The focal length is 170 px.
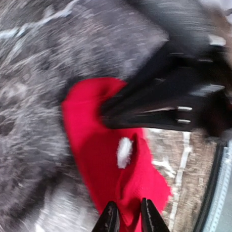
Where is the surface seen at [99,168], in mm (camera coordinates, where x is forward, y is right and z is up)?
(129, -13, -41)

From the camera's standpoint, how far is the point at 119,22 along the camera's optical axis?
0.18 metres

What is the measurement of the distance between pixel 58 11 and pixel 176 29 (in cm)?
12.4

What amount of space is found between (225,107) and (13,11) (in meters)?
0.17

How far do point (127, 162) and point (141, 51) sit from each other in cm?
13.4

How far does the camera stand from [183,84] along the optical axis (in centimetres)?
9.5

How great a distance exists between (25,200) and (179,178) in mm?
187

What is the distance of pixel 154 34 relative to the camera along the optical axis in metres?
0.22

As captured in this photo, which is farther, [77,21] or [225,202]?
[225,202]

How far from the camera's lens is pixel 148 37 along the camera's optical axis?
211mm

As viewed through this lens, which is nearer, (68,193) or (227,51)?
(227,51)

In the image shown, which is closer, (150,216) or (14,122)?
(150,216)

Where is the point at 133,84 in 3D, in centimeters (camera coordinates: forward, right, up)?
(12.4, 1.3, 2.3)

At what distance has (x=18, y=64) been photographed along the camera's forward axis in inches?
4.36

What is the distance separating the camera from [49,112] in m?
0.12

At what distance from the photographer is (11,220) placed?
9.2 centimetres

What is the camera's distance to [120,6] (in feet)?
0.61
